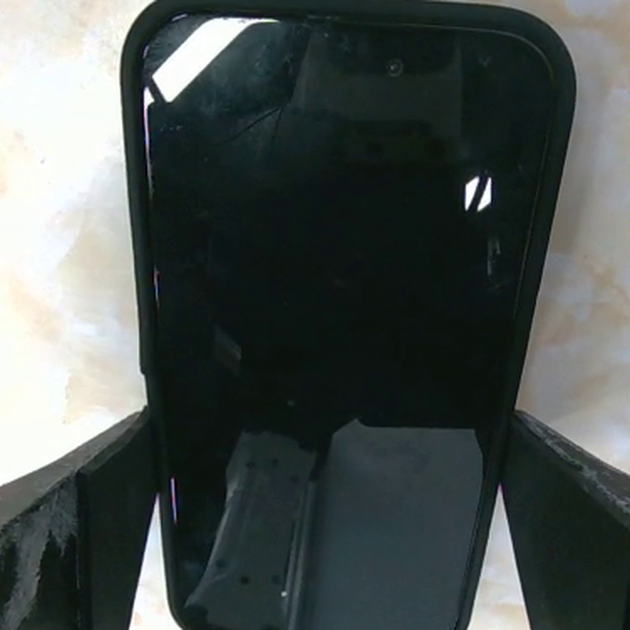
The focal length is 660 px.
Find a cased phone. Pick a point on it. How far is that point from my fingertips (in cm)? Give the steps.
Where the fingertips would meet: at (331, 426), depth ≈ 14.9 cm
Cased phone: at (340, 299), depth ≈ 12.9 cm
Forward = object depth - fingertip depth = 12.9 - 14.9 = -2.0 cm
Right of the fingertips ≈ 0.2 cm
Down from the fingertips ≈ -2.8 cm
Straight-line distance = √(forward² + right² + down²) = √((-2.0)² + 0.2² + (-2.8)²) = 3.4 cm
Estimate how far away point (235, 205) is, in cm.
12.2
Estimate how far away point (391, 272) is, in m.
0.127
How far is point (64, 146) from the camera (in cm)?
12.3
